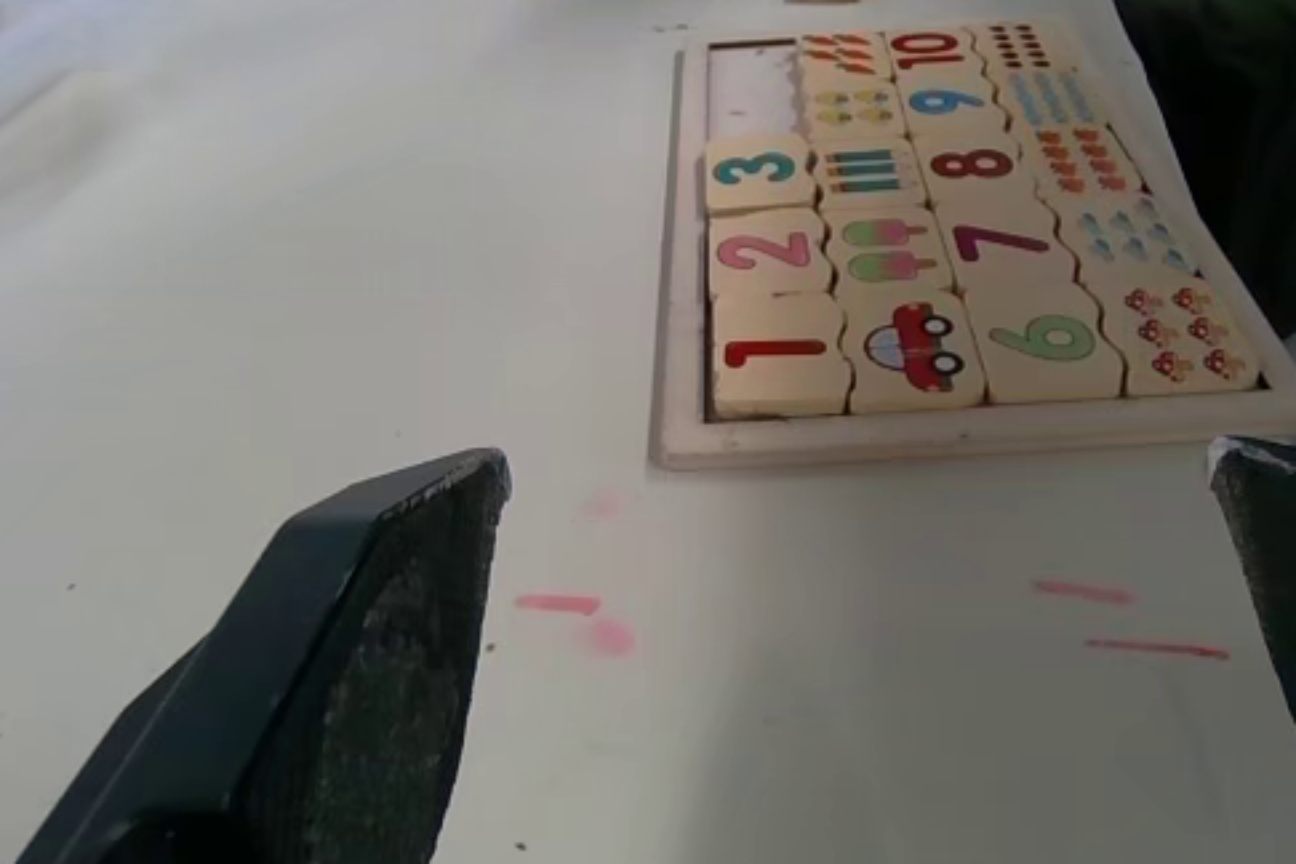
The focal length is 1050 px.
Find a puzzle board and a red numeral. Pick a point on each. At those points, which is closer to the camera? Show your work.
Puzzle board: pixel (937, 257), depth ≈ 24.6 cm
Red numeral: pixel (742, 350), depth ≈ 22.2 cm
Depths: 22.2 < 24.6
Closer: red numeral
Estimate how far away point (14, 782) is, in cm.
15.5
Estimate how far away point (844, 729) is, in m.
0.159
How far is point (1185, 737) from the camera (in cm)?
15.7
